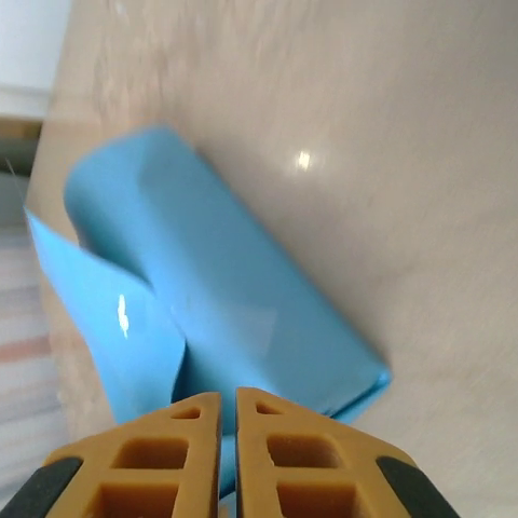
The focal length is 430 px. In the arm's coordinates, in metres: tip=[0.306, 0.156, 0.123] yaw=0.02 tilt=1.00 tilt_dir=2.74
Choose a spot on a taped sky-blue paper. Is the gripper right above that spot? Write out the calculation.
Taped sky-blue paper: at (185, 301)
Where the gripper would land: (481, 327)
Error right in the image ~ -0.096 m
Error up in the image ~ 0.002 m
Image right, in the arm's axes = (cos(yaw), sin(yaw)) = (cos(0.02), sin(0.02)) = (1.000, 0.020)
Image up, in the arm's axes = (-sin(yaw), cos(yaw)) = (-0.020, 1.000)
Move = error right * image right + error up * image up = -0.096 * (1.000, 0.020) + 0.002 * (-0.020, 1.000) = (-0.096, 0.000) m
New position = tip + move = (0.306, 0.156) + (-0.096, 0.000) = (0.210, 0.156) m
Length of the move = sqrt((-0.096)**2 + 0.000**2) = 0.096 m
Lined up (within 0.02 m)? 0.096 >= 0.02, so no
